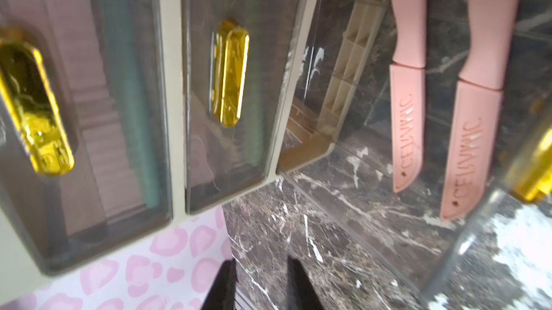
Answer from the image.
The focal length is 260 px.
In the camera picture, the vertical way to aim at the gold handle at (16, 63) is up.
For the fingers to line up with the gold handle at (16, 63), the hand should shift 0.073 meters left.
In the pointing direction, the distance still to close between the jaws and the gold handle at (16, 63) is 0.015 meters.
